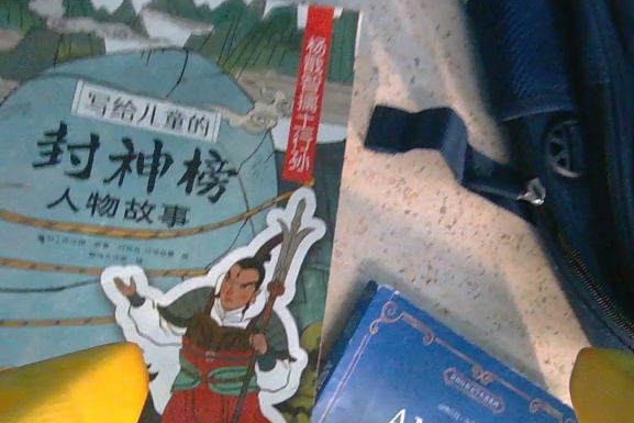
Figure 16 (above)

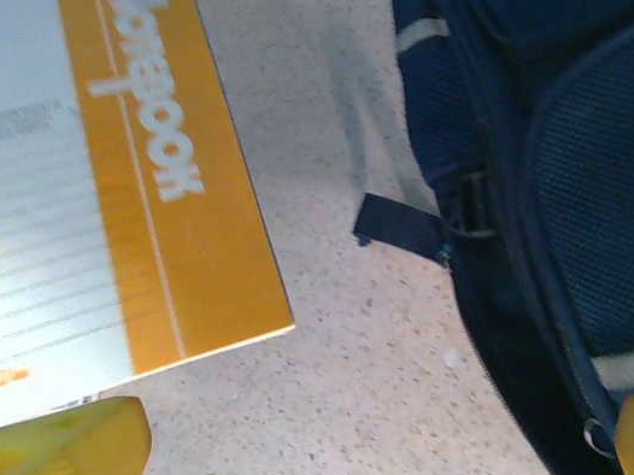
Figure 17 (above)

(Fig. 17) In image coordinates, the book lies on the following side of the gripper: left.
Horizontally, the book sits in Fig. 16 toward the right.
